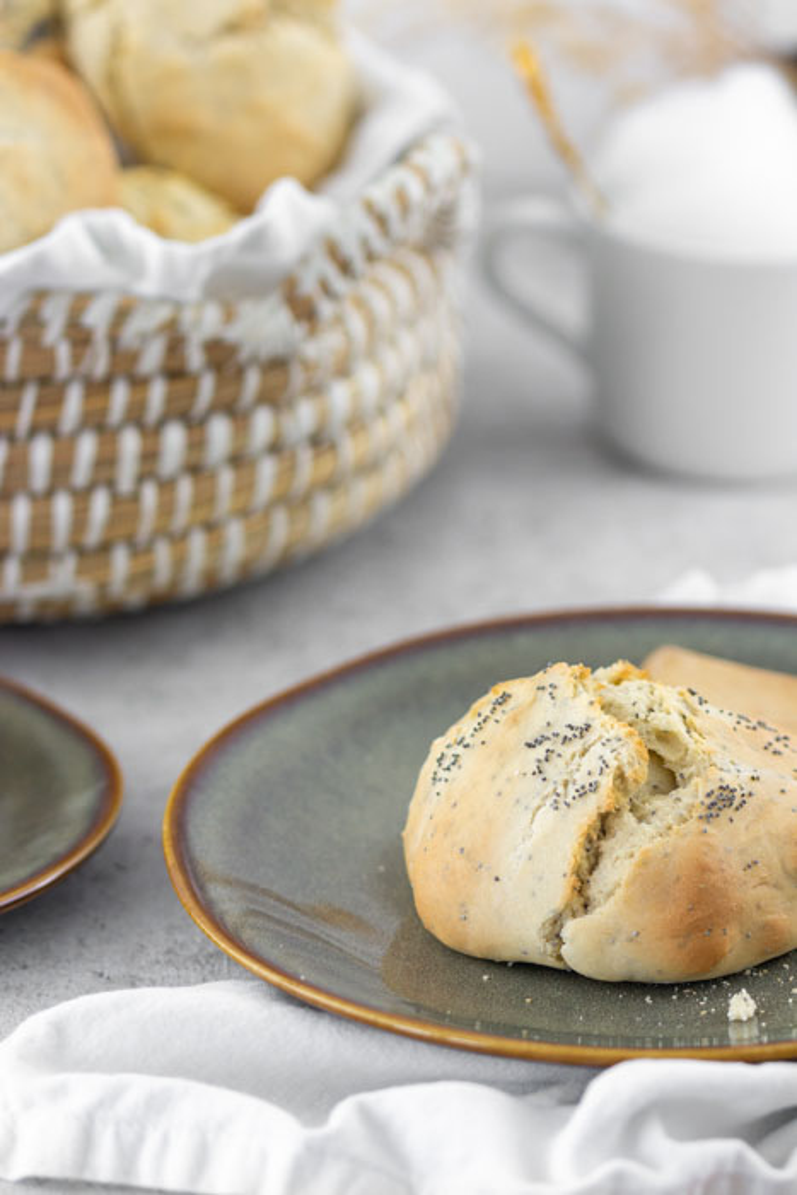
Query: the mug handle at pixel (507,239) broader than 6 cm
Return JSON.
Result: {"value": false}
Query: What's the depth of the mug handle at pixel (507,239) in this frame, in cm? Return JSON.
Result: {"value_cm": 76.5}
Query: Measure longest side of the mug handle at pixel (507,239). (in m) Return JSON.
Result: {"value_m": 0.055}
